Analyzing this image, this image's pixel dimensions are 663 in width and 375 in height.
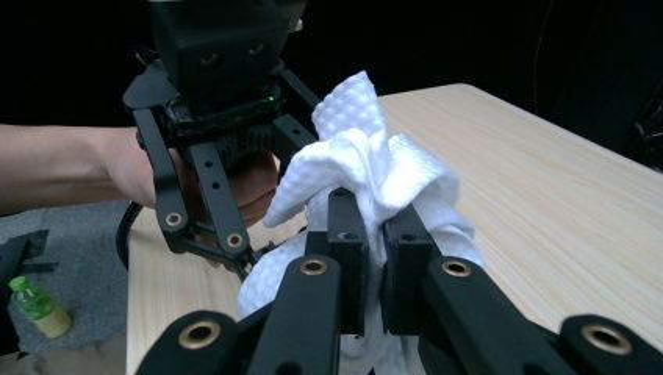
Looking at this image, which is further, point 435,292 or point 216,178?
point 216,178

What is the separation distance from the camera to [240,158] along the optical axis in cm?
17.8

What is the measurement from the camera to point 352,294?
0.242ft

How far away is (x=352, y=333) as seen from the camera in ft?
0.25

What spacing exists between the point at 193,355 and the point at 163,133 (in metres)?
0.11

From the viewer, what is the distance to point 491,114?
0.56m

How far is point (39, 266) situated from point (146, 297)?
1205 mm

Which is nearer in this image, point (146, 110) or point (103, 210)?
point (146, 110)

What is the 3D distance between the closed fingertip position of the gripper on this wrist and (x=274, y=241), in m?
0.22

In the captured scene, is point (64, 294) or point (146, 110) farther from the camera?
point (64, 294)

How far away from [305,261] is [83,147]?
0.22m

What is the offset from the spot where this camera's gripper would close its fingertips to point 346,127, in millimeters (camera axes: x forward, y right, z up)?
(-13, -4, 24)

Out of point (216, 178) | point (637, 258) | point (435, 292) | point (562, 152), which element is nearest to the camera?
point (435, 292)

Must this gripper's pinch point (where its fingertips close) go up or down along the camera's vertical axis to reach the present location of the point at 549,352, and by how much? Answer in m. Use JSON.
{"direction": "down", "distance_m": 0.016}

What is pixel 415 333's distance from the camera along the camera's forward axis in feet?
0.25

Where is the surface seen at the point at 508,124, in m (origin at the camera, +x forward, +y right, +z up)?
(0.529, 0.278, 0.099)

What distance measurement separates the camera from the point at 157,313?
0.852 feet

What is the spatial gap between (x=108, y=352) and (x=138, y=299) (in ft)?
0.43

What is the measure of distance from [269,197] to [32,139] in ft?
0.57

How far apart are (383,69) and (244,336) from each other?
1148 mm

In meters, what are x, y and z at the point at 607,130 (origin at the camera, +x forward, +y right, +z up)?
(1.515, 1.240, 0.256)

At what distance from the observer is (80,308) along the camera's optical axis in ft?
3.31

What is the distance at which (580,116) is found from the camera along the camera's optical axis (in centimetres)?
153.6

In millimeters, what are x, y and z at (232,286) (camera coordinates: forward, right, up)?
(280, -82, -82)

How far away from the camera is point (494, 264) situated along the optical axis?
0.988 feet

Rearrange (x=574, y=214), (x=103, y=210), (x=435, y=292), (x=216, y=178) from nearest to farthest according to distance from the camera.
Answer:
1. (x=435, y=292)
2. (x=216, y=178)
3. (x=574, y=214)
4. (x=103, y=210)

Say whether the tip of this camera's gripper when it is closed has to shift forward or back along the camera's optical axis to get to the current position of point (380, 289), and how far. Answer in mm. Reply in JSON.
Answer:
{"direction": "back", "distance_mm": 29}
